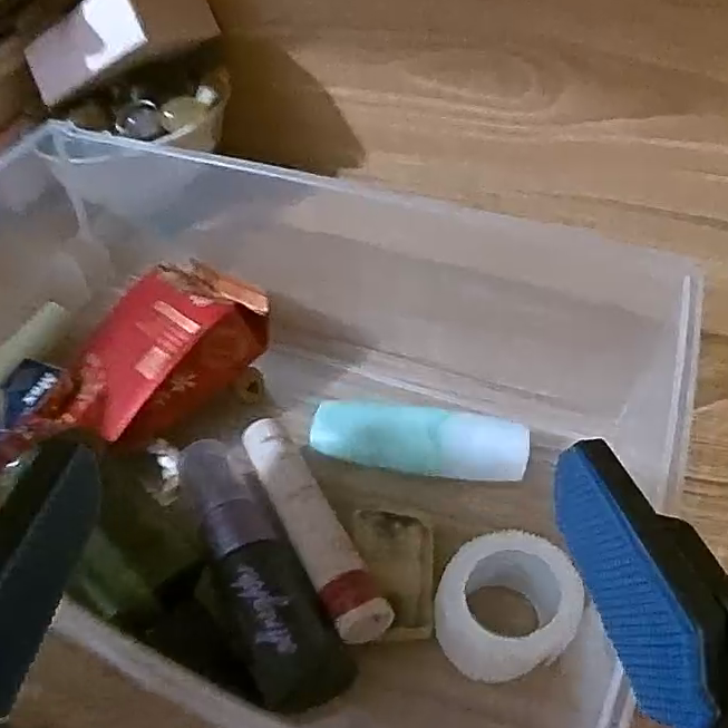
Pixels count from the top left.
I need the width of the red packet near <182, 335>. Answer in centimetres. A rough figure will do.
7 centimeters
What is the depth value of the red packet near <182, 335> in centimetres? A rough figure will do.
23 centimeters
